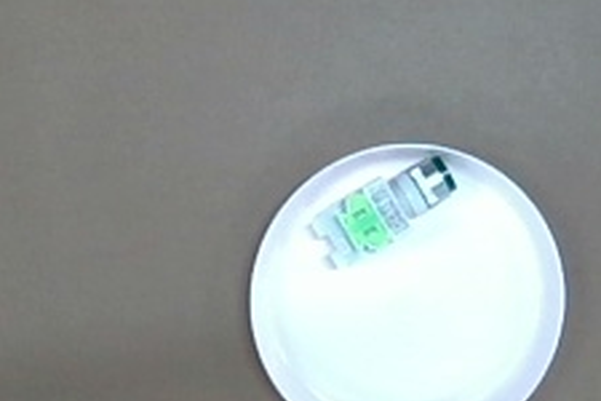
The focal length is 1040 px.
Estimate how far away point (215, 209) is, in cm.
62.4
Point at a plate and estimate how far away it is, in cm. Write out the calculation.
Pixel: (412, 348)
Edges: (252, 299), (564, 299)
Apparent size = 564 - 252 = 312 px
True size ≈ 18.5 cm
Depth = focal length × true size / apparent size = 1040 × 18.5 / 312 = 61.7 cm
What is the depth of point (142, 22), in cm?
61.1
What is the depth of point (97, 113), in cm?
61.9
